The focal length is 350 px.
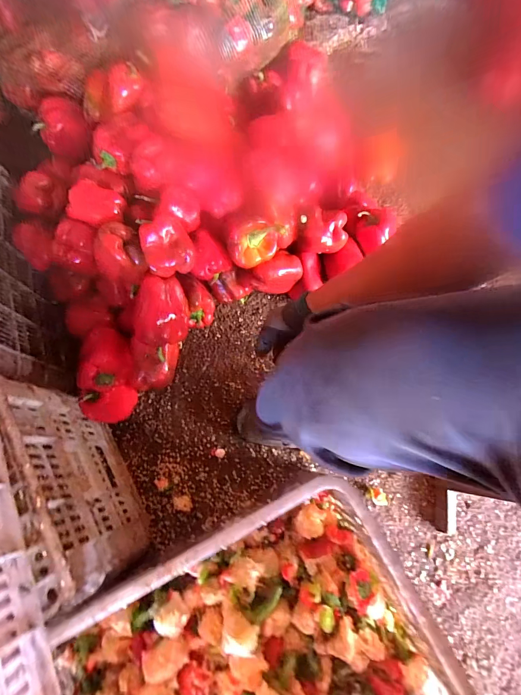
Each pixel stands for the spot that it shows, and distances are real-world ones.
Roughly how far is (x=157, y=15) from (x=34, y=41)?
0.980 feet

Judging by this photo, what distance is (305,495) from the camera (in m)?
0.422

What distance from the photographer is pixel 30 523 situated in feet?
1.410

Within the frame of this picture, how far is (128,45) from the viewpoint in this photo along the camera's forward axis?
2.491ft

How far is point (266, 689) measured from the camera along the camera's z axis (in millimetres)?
441

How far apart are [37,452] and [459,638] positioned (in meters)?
0.757

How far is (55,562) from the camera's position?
16.60 inches

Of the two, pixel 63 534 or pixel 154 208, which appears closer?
pixel 63 534

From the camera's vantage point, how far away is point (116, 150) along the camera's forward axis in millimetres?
603

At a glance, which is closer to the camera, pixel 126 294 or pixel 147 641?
pixel 147 641

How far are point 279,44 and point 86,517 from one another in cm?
112.6

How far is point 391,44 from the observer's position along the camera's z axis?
1077 millimetres

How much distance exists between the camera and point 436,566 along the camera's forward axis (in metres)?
0.635

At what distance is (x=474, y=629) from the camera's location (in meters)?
0.606

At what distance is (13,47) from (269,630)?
1213mm

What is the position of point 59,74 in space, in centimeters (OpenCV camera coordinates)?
(-42.2, -57.2, 73.2)

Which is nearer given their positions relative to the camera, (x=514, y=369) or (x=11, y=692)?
(x=514, y=369)

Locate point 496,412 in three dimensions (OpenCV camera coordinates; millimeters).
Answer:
(164, 45, 243)

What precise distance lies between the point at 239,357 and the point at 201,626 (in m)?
0.468

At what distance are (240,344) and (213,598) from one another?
464 mm

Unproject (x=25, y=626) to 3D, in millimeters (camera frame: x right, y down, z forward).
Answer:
(-255, 302, 379)

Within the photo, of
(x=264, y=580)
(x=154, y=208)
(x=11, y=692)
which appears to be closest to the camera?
(x=11, y=692)

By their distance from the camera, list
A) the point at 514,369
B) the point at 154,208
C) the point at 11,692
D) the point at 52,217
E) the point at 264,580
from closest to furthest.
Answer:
the point at 514,369
the point at 11,692
the point at 264,580
the point at 154,208
the point at 52,217
